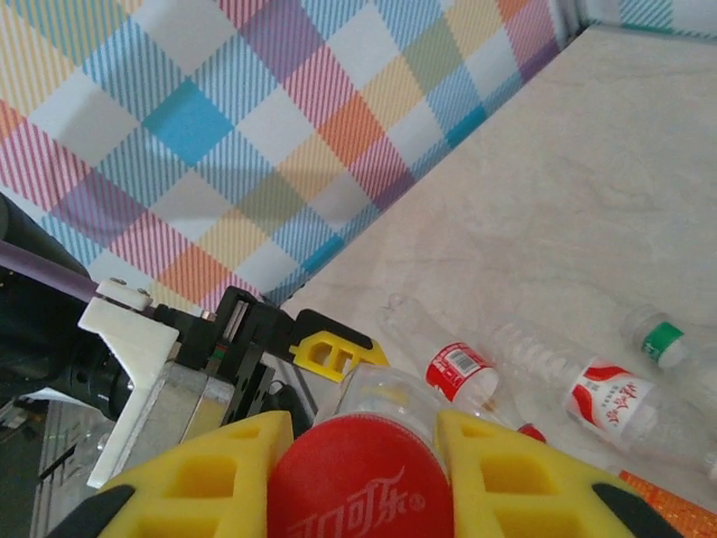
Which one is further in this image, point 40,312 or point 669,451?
point 669,451

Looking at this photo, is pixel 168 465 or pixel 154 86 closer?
pixel 168 465

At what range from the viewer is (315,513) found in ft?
0.230

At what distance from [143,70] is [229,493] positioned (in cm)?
61.0

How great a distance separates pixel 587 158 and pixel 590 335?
0.255 metres

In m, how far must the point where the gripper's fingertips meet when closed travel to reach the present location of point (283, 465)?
0.022

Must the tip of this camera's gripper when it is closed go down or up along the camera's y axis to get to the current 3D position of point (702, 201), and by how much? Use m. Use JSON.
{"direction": "up", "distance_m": 0.109}

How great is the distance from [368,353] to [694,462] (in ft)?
0.978

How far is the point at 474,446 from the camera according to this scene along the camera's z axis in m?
0.074

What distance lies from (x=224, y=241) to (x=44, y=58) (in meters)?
0.325

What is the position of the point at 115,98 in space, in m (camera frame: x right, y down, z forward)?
(-0.298, -0.217, 0.548)

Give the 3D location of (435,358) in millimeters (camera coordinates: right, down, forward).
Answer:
(87, 93, 467)

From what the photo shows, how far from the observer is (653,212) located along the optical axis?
19.21 inches

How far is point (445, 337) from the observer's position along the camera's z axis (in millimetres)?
485

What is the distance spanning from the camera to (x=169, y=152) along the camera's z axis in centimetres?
60.8

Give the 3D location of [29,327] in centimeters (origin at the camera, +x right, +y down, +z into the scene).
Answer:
(-12.8, 2.3, 17.2)

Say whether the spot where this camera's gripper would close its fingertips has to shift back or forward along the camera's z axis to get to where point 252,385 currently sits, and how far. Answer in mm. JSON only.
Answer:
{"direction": "forward", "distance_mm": 135}

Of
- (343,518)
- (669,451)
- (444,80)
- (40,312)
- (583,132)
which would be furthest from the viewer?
(444,80)

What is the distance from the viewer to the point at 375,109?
704 millimetres

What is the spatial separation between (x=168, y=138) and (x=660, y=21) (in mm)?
723

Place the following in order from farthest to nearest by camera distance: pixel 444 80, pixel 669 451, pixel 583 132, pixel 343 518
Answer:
pixel 444 80
pixel 583 132
pixel 669 451
pixel 343 518

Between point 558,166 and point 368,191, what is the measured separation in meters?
0.315

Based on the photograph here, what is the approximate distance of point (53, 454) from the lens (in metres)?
0.930

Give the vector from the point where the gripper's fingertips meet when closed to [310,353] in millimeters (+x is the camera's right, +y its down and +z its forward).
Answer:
(-21, 3, 111)

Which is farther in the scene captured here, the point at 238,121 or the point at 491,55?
the point at 491,55

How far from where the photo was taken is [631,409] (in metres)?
0.346

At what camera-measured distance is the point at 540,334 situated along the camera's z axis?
1.387 ft
